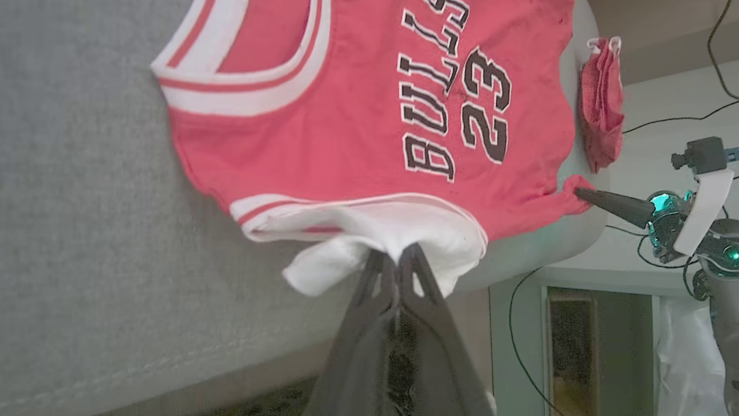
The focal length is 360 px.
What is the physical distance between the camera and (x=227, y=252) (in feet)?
0.581

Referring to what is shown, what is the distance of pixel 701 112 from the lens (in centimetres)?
71.8

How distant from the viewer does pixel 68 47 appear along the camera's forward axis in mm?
124

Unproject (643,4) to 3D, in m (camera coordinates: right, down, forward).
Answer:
(0.586, -0.435, 0.685)

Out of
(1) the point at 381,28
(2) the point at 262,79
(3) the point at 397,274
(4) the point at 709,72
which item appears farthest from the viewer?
(4) the point at 709,72

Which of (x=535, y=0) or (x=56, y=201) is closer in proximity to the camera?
(x=56, y=201)

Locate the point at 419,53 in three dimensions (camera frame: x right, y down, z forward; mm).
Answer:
(38, -119, 266)

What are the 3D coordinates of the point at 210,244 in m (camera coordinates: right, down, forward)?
(-0.073, 0.017, 0.170)

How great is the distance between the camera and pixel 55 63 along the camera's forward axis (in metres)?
0.122

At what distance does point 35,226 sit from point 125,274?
36 mm

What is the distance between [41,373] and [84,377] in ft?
0.051

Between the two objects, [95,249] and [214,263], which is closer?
[95,249]

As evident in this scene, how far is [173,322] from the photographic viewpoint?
171 mm

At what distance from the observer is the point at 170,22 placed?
0.142 meters

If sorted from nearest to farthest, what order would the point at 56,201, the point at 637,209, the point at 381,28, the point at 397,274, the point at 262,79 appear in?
the point at 397,274 < the point at 56,201 < the point at 262,79 < the point at 381,28 < the point at 637,209

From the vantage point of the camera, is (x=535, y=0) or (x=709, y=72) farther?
(x=709, y=72)

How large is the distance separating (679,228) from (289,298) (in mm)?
411

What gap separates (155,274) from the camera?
15.9cm

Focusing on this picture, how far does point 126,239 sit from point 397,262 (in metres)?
0.118

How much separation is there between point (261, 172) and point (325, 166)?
0.040m

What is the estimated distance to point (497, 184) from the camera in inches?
13.43

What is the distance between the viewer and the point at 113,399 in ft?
0.534

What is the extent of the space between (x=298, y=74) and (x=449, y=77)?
0.155 meters
